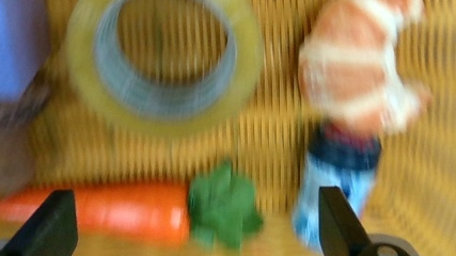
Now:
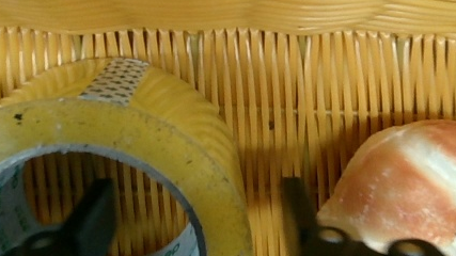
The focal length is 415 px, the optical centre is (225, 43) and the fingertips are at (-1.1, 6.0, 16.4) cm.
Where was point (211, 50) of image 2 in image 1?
out of view
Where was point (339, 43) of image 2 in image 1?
out of view
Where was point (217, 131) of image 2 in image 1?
out of view
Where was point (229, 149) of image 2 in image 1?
[248, 2]
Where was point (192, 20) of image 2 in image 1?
out of view
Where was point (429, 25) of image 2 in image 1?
out of view
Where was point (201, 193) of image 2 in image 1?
[235, 14]
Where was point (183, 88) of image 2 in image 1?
out of view
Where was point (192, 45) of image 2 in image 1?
out of view
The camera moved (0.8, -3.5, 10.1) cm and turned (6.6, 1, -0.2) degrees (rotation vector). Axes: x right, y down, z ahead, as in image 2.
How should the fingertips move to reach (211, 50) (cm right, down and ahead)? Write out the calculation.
Match in image 1: out of view, so can't triangulate
Estimated depth ≈ 16.7 cm
Right of the camera = (x − centre x) × depth ÷ focal length = (211 − 225) × 16.7 ÷ 415 = -0.6 cm
Down from the camera = (y − centre y) × depth ÷ focal length = (50 − 43) × 16.7 ÷ 415 = 0.3 cm
From the fingertips = (right, down, depth) − fingertips = (-0.6, 0.3, 16.7) − (-1.1, 6.0, 16.4) = (0.5, -5.7, 0.3) cm
Between the fingers? no
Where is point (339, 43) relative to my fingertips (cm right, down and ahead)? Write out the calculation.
Match in image 1: out of view, so can't triangulate
Estimated depth ≈ 16.8 cm
Right of the camera = (x − centre x) × depth ÷ focal length = (339 − 225) × 16.8 ÷ 415 = 4.6 cm
Down from the camera = (y − centre y) × depth ÷ focal length = (43 − 43) × 16.8 ÷ 415 = 0.0 cm
From the fingertips = (right, down, depth) − fingertips = (4.6, 0.0, 16.8) − (-1.1, 6.0, 16.4) = (5.7, -6.0, 0.4) cm
Between the fingers? no
